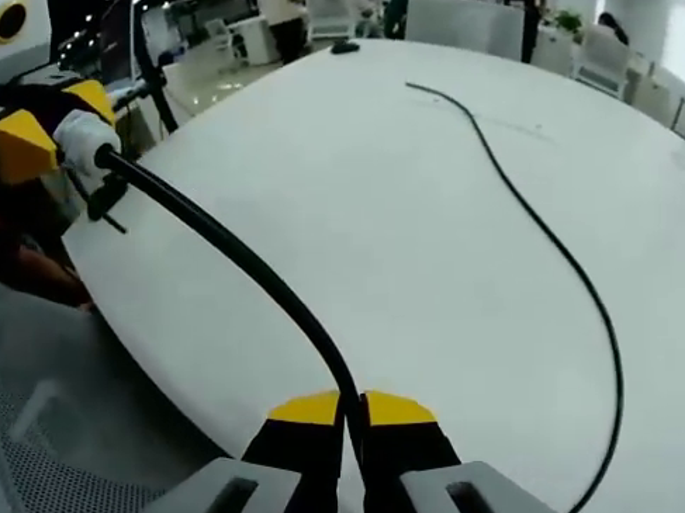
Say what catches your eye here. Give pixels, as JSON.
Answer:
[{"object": "white cable gland", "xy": [82, 142]}]

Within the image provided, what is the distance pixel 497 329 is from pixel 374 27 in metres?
3.37

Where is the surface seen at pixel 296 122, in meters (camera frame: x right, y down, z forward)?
(-0.082, -0.236, 0.485)

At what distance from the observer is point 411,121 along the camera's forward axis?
44.6cm

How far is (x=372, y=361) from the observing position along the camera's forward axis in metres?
0.22

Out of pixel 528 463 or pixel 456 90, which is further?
pixel 456 90

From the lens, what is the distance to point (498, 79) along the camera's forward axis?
59.0 cm

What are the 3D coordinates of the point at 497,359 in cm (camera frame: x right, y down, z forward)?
(12.2, 8.2, 20.3)

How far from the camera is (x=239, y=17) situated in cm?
390.5

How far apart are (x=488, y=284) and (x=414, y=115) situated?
0.34 metres

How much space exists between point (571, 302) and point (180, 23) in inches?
241.30

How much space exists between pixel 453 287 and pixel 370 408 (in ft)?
0.60

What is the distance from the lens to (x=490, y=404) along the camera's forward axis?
0.18m

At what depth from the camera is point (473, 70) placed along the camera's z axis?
2.072ft

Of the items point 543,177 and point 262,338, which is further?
point 543,177

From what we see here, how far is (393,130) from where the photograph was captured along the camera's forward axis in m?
0.43

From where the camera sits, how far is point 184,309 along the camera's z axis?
26.4cm

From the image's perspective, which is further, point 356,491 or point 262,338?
point 262,338
